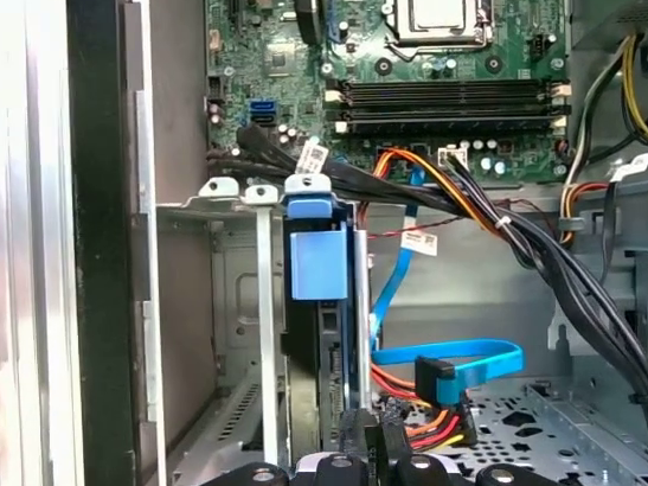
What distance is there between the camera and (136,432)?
0.169m

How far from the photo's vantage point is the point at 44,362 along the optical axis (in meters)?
0.350

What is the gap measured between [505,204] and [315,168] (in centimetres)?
14.7

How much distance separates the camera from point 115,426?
167mm

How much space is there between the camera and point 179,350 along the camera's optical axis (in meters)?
0.256

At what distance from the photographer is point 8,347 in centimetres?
35.1

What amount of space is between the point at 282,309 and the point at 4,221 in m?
0.273

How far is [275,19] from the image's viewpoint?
32.0 centimetres

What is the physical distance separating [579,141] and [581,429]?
18.3 cm

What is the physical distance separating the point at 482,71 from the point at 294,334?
232 millimetres

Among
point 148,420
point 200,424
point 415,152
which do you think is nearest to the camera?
point 148,420

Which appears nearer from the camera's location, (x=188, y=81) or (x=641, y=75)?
(x=188, y=81)

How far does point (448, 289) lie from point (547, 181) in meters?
0.103

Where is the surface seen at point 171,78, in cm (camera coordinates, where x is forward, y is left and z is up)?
(25.9, 8.3, 8.9)

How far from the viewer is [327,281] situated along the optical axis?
18.0cm

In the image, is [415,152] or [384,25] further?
[384,25]

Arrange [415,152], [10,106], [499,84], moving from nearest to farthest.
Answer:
[415,152], [499,84], [10,106]

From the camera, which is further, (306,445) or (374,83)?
(374,83)

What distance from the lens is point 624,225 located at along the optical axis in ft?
0.826

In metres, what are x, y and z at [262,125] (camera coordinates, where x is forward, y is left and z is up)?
(0.316, 0.041, 0.079)

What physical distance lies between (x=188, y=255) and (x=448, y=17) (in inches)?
9.03

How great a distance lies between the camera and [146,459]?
173 millimetres

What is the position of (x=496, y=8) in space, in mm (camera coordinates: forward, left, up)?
(314, -118, 159)
